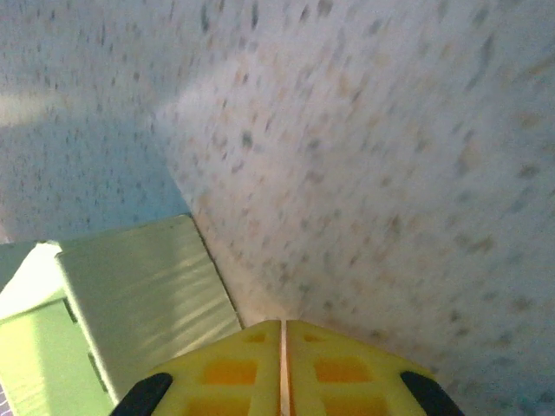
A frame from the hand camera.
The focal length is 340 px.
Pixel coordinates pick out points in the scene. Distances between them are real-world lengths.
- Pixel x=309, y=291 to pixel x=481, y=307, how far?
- roughly 40 millimeters
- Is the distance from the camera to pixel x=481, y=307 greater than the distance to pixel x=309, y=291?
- no
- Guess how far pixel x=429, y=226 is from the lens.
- roughly 67 millimeters
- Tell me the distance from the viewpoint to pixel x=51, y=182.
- roughly 170 millimeters
